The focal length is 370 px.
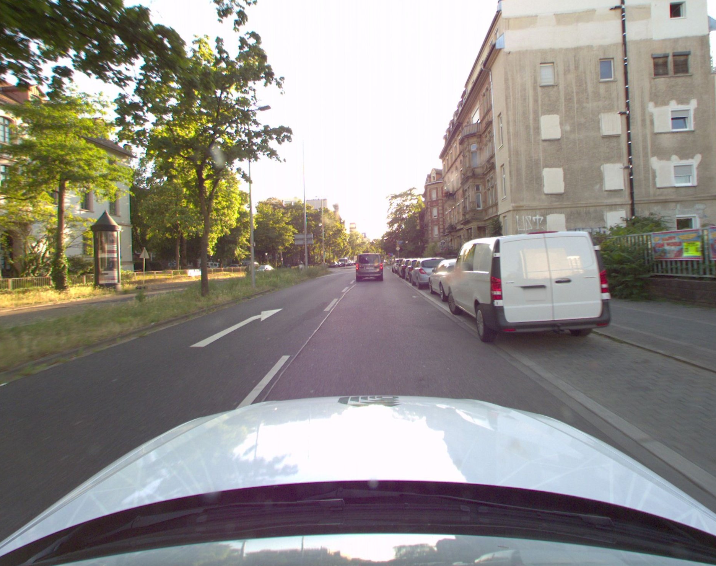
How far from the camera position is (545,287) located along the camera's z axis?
5787 millimetres

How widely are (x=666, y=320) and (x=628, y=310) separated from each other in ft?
3.78

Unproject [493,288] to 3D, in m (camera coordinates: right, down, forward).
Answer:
(2.20, 0.07, 5.99)

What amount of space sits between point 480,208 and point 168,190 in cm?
2980

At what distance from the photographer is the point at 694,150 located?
77.5ft

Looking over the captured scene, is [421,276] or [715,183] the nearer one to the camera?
[421,276]

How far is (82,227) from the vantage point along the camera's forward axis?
33.8m

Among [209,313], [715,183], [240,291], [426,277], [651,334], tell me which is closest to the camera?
[651,334]

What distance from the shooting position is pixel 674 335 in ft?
19.8

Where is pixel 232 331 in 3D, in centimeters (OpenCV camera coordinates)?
(-268, 100, 808)

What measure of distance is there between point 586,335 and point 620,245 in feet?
17.5

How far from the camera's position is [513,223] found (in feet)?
81.7

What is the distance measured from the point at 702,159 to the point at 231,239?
4914 centimetres

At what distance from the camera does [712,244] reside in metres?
7.82

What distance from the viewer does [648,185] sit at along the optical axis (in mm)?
24015

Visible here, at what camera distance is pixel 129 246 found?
39.9 metres

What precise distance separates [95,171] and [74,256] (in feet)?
59.2

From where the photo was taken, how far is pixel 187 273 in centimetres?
4409

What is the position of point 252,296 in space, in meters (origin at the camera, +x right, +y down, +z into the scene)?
(-4.30, 0.50, 15.30)

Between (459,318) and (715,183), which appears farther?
(715,183)

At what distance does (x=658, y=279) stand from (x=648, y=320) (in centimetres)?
299

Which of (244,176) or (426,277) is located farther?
(426,277)

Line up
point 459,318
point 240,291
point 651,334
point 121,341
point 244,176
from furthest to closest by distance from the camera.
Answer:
point 240,291
point 244,176
point 459,318
point 121,341
point 651,334
